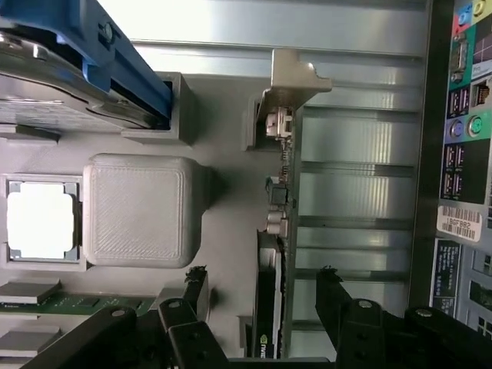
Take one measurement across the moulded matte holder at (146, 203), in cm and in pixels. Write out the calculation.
Actual size: about 2.8 cm
Opposite edges: (143, 267), (147, 155)
Size in the image = sqrt((147 - 143)^2 + (267 - 155)^2) = 112 px
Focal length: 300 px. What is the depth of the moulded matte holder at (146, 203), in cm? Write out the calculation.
Depth = focal length * actual size / size in the image = 300 * 2.8 / 112 = 7.5 cm
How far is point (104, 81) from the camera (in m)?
0.092
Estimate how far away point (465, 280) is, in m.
0.205
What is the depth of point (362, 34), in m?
0.213
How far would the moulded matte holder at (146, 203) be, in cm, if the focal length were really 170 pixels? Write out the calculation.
Depth = focal length * actual size / size in the image = 170 * 2.8 / 112 = 4.2 cm
